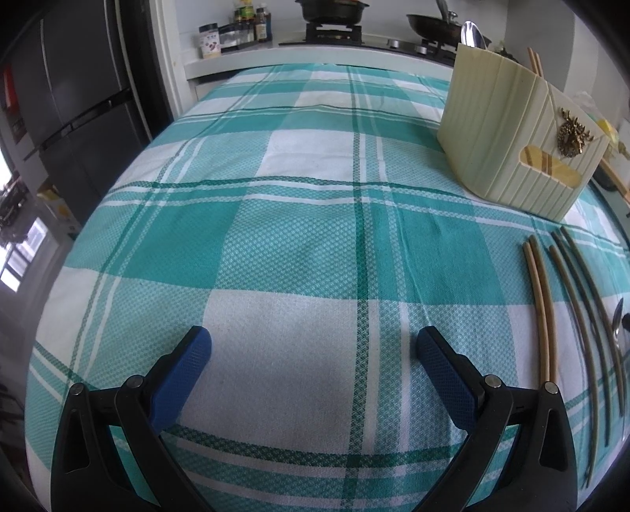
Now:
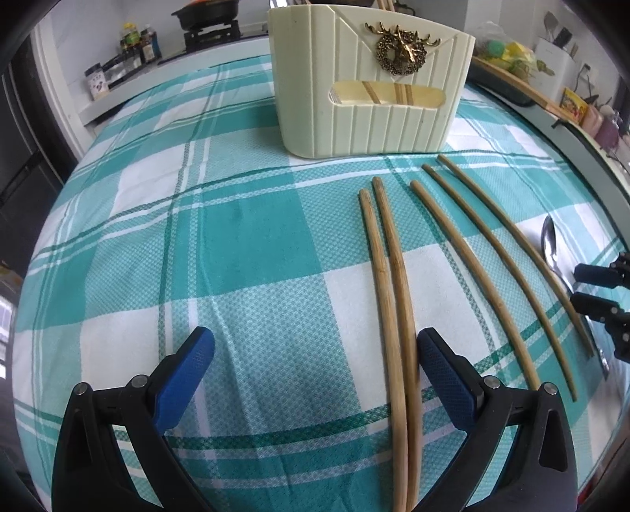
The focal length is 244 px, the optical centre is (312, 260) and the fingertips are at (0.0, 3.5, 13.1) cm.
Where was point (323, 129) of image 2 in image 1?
[503, 178]
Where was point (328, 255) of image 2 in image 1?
[508, 291]
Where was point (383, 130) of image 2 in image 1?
[537, 194]
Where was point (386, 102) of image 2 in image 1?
[548, 173]
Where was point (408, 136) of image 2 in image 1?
[548, 204]
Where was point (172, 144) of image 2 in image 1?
[333, 127]
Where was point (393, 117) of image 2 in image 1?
[547, 186]
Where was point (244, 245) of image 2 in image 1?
[448, 262]
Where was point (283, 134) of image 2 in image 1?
[457, 166]
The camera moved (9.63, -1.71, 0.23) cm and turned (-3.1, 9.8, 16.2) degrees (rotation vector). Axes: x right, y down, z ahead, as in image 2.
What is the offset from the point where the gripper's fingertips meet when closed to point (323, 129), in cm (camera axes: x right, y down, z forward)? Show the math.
In image 1: (503, 178)
Lens distortion: too large to triangulate
Depth by eye ≈ 16.1 cm
Right of the camera ≈ 0.8 cm
Down from the camera ≈ -9.7 cm
From the fingertips = (right, down, depth) − fingertips = (0.8, -9.7, 16.1) − (0.0, 3.5, 13.1) = (0.8, -13.2, 3.0) cm
Between the fingers? no
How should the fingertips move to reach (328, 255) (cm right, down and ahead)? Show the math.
In image 1: (508, 291)
Lens distortion: too large to triangulate
Depth by eye ≈ 13.7 cm
Right of the camera = (x − centre x) × depth / focal length = (328 − 312) × 13.7 / 244 = 0.9 cm
Down from the camera = (y − centre y) × depth / focal length = (255 − 260) × 13.7 / 244 = -0.3 cm
From the fingertips = (right, down, depth) − fingertips = (0.9, -0.3, 13.7) − (0.0, 3.5, 13.1) = (0.9, -3.8, 0.6) cm
Between the fingers? no
